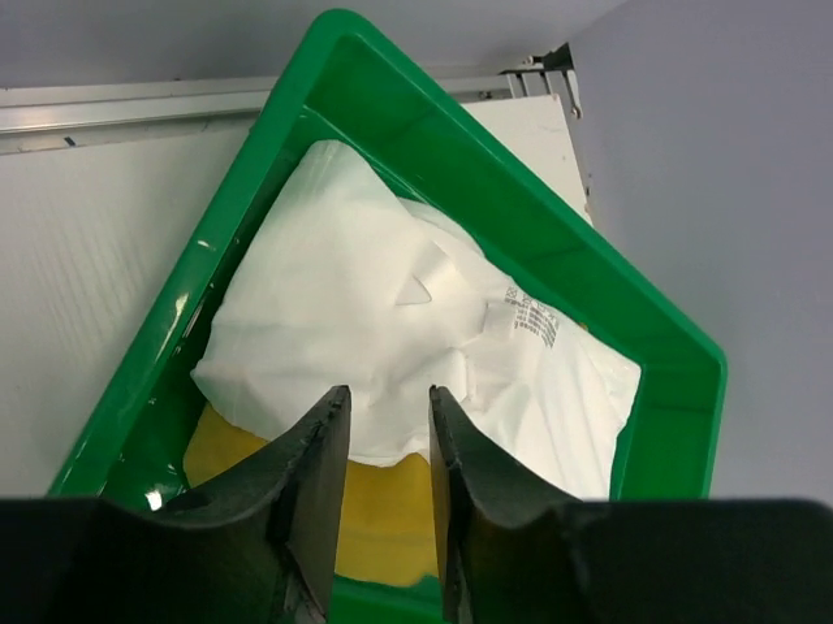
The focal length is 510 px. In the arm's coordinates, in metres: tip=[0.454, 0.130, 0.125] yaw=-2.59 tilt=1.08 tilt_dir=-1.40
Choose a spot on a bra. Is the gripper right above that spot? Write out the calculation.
Bra: at (391, 325)
Where the gripper would land: (269, 390)
Gap right in the image ≈ 0.038 m
Gap up in the image ≈ 0.029 m
Image right, in the arm's axes = (cos(yaw), sin(yaw)) = (cos(-2.59), sin(-2.59)) = (-0.852, -0.524)
Image up, in the arm's axes = (-sin(yaw), cos(yaw)) = (0.524, -0.852)
Move = gap right * image right + gap up * image up = 0.038 * (-0.852, -0.524) + 0.029 * (0.524, -0.852) = (-0.017, -0.045) m
Target = tip + move = (0.454, 0.130) + (-0.017, -0.045) = (0.437, 0.085) m
Length of the move = sqrt((-0.017)^2 + (-0.045)^2) = 0.048 m
Lined up (within 0.02 m)? 0.048 >= 0.02, so no
